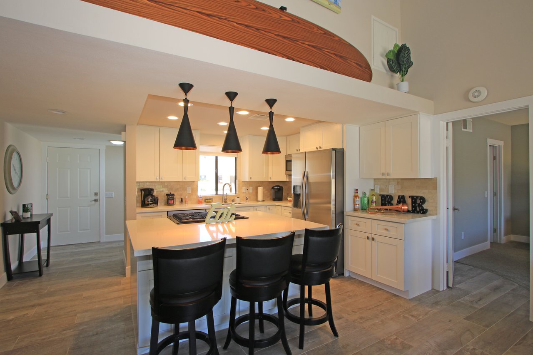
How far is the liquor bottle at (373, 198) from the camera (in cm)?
383.8
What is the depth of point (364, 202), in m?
3.830
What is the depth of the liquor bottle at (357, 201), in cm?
380.1
